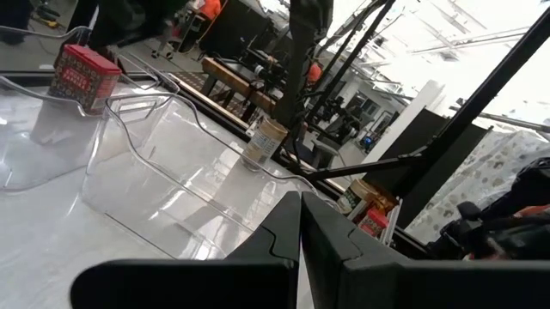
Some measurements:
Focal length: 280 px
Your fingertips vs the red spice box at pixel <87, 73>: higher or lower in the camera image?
Lower.
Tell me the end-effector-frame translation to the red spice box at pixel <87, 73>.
27.1 cm left, then 3.5 cm up, then 29.7 cm forward.
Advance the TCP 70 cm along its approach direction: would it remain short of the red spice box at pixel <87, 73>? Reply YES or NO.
NO.
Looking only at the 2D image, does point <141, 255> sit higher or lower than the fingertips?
Lower.
